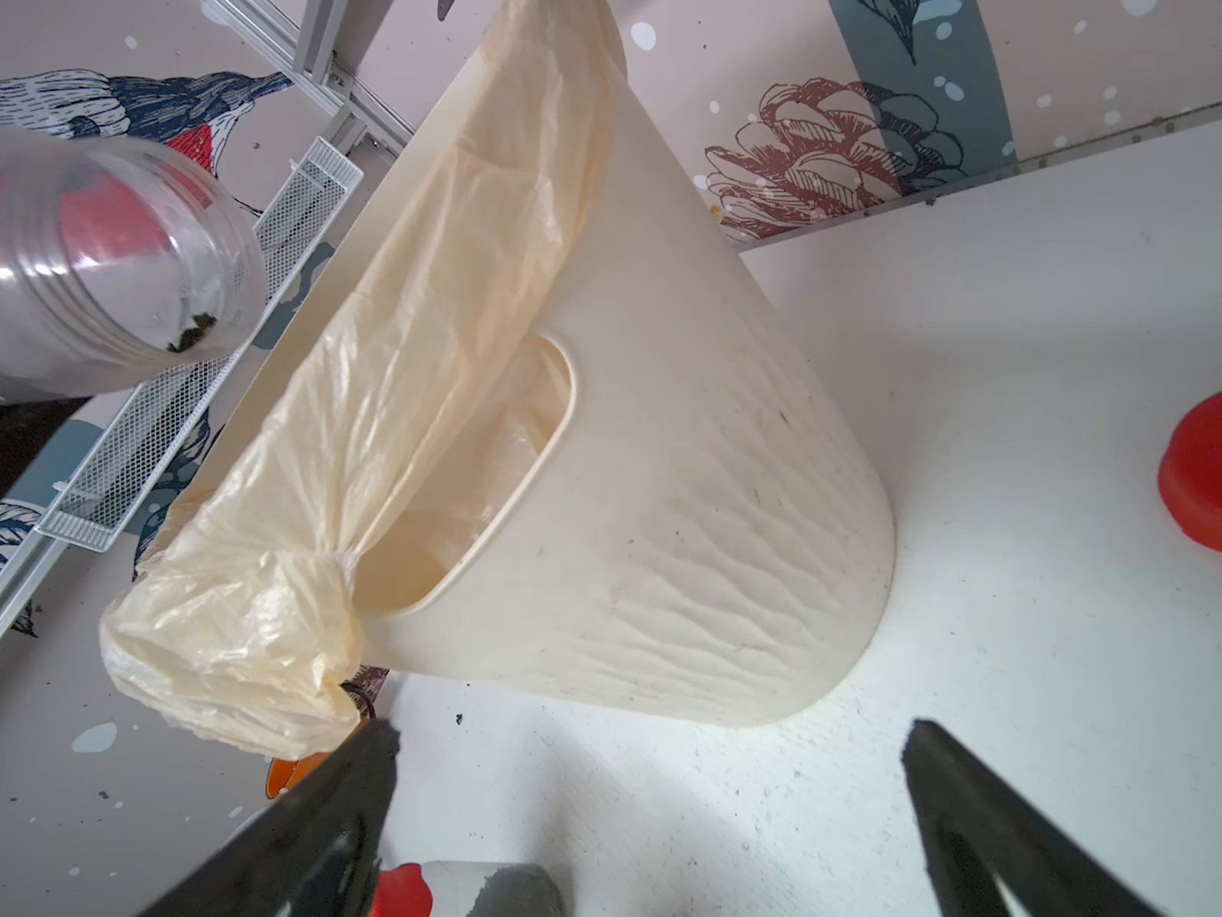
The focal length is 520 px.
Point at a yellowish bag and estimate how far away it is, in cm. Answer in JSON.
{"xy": [384, 397], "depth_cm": 11.0}
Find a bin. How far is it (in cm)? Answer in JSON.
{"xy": [664, 477], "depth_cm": 16.6}
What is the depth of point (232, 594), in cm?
12.4
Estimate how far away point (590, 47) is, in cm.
13.9
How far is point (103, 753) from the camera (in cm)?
57.0
